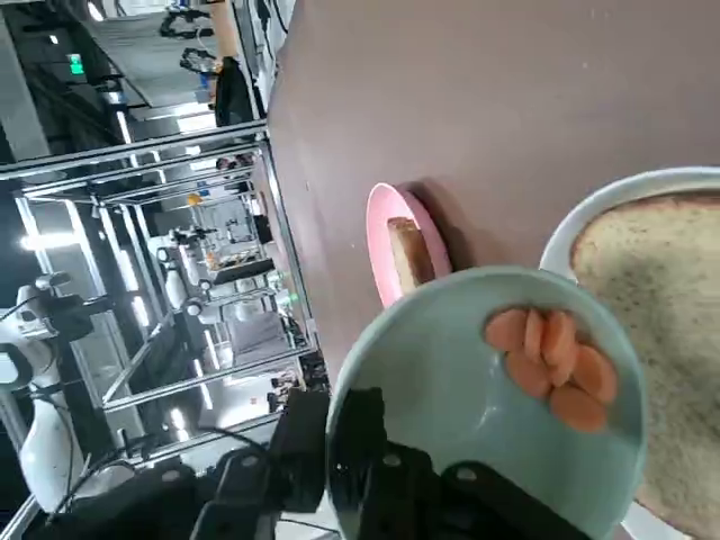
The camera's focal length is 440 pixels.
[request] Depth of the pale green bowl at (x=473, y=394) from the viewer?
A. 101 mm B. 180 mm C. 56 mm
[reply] B.
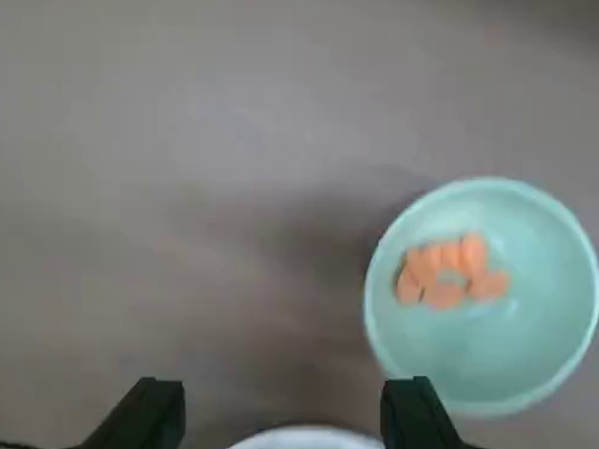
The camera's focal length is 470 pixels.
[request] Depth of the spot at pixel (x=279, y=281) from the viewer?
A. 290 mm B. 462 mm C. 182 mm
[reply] A.
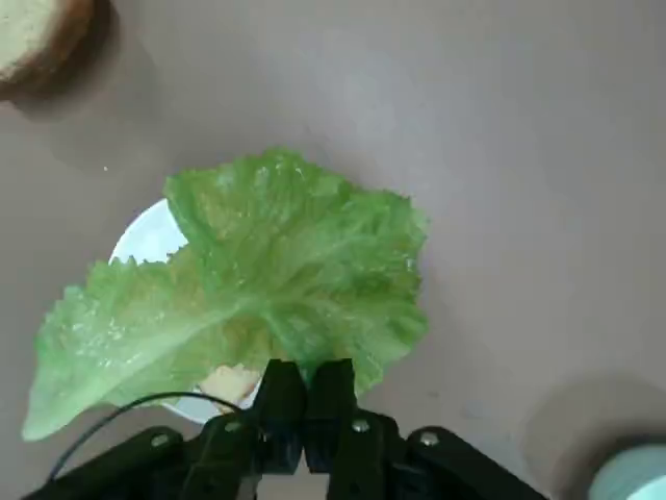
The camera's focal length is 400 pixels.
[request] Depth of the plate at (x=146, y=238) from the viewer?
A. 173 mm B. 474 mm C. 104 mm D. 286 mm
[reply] D.
